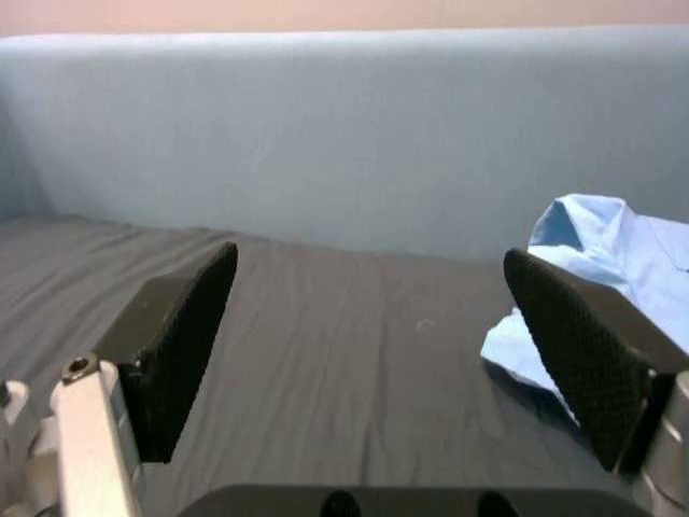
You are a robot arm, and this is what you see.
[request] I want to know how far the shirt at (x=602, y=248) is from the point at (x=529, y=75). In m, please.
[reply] 0.367 meters
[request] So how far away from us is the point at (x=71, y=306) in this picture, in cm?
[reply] 57.6 centimeters
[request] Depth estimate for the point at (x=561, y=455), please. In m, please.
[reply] 0.382 meters
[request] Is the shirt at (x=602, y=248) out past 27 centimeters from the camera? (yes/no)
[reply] yes
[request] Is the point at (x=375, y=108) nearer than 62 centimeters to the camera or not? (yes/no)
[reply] no
